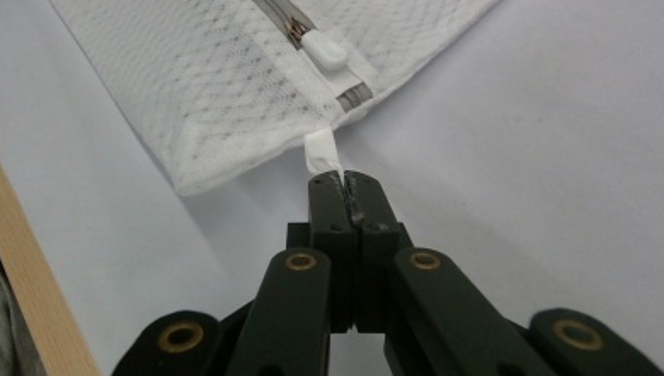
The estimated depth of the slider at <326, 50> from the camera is 142mm.
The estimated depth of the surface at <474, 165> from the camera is 137mm.
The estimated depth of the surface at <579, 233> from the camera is 122mm.
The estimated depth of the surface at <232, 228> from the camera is 144mm.
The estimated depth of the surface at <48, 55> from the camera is 208mm.
